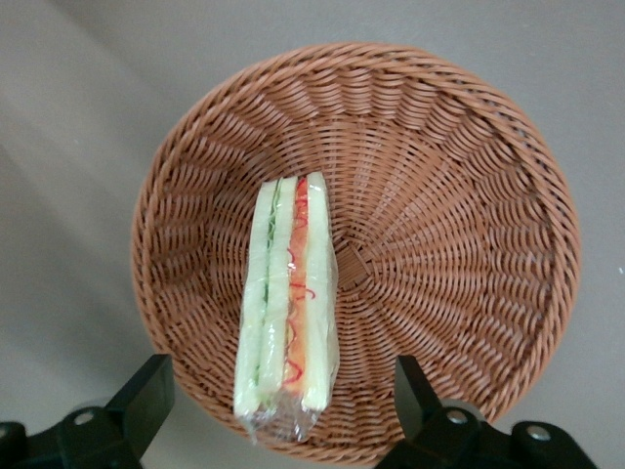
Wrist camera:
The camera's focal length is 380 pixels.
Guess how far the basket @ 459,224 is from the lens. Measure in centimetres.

27.3 centimetres

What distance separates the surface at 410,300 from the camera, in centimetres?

29.1 centimetres

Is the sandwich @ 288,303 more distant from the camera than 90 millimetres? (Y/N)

Y

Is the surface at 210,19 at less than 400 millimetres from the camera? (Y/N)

Y

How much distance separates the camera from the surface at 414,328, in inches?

11.8 inches

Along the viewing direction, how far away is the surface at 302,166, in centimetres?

27.3 centimetres

